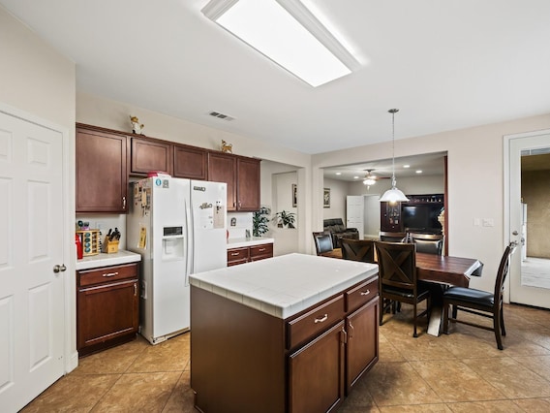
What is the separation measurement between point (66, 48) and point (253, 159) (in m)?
2.63

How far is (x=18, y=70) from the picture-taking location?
1.85 metres

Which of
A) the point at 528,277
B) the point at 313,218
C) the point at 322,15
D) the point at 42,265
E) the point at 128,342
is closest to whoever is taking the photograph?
the point at 322,15

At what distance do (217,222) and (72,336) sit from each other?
5.36 ft

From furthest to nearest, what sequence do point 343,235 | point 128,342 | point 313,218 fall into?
point 343,235 → point 313,218 → point 128,342

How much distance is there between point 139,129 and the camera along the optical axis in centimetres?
316

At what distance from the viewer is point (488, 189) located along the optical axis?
3.74m

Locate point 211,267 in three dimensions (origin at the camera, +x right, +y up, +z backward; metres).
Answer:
(-0.74, -0.72, -3.16)

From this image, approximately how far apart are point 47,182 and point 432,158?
6311mm

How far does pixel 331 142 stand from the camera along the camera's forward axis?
4854 millimetres

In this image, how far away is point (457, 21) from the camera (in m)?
1.70

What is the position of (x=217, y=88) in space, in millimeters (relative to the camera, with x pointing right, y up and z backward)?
(-591, 1222, -2776)

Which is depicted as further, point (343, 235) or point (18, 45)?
point (343, 235)

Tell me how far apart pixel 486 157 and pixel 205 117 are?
4077 millimetres

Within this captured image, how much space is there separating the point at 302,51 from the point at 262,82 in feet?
2.18

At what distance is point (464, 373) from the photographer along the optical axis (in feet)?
6.85

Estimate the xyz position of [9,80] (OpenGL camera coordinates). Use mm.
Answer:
(-1701, 805, -1773)

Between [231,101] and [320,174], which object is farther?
[320,174]

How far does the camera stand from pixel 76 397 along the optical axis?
1.96 metres

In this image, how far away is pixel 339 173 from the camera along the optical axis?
7.94m

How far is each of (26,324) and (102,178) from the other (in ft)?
4.77

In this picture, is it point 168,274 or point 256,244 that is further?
point 256,244

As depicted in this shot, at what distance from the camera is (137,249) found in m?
2.95
